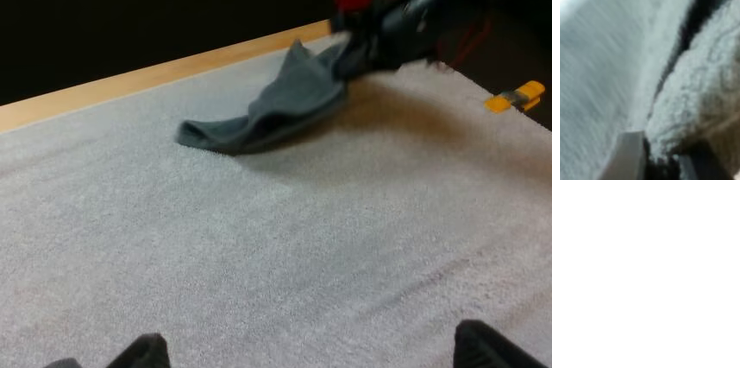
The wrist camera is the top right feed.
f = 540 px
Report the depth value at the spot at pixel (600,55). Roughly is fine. Roughly 23 centimetres.
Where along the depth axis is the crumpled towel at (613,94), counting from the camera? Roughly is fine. Roughly 23 centimetres.
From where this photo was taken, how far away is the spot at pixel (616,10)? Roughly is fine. Roughly 22 centimetres.
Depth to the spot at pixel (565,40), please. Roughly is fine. Roughly 23 centimetres.
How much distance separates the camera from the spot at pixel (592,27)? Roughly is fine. Roughly 23 centimetres.
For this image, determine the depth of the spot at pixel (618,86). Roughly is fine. Roughly 23 centimetres.
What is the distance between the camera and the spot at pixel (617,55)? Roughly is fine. Roughly 23 centimetres.
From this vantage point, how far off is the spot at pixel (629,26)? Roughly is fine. Roughly 22 centimetres.
